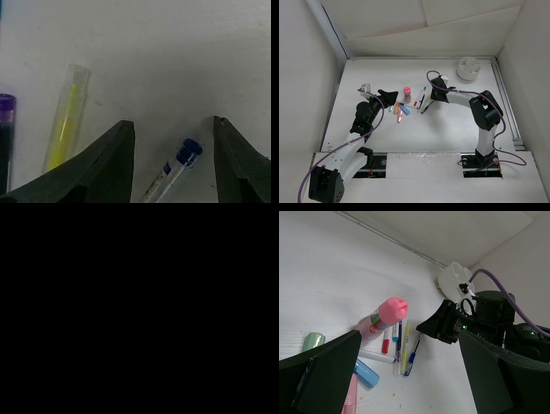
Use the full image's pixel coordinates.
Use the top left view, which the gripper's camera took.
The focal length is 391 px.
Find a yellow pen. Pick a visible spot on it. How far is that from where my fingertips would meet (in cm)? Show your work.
Where the fingertips would meet: pixel (173, 127), depth ~ 14.9 cm
Yellow pen: pixel (64, 118), depth ~ 15.8 cm
Ahead = object depth - fingertip depth = 15.8 - 14.9 = 0.9 cm
Right of the fingertips ~ -4.5 cm
Down from the fingertips ~ -0.2 cm
Distance = sqrt(ahead**2 + right**2 + down**2) = sqrt(0.9**2 + (-4.5)**2 + (-0.2)**2) = 4.6 cm
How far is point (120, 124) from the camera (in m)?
0.137
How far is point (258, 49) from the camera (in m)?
0.142
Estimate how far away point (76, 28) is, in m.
0.151
